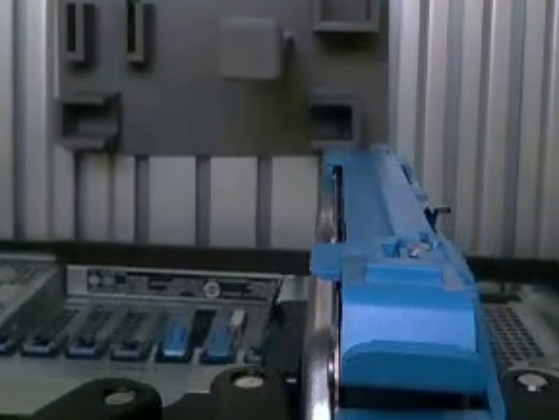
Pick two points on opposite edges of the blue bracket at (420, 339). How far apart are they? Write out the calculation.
Actual size ≈ 2.2 cm
Opposite edges: (340, 347), (487, 333)
Size in the image = √((487 - 340)² + (347 - 333)²) = 148 px
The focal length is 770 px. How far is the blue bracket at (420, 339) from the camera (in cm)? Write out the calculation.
Depth = focal length × actual size / size in the image = 770 × 2.2 / 148 = 11.4 cm
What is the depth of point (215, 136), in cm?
47.8
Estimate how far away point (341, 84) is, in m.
0.476
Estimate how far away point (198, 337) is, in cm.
36.6
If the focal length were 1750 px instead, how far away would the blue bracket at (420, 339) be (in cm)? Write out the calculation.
Depth = focal length × actual size / size in the image = 1750 × 2.2 / 148 = 26.0 cm
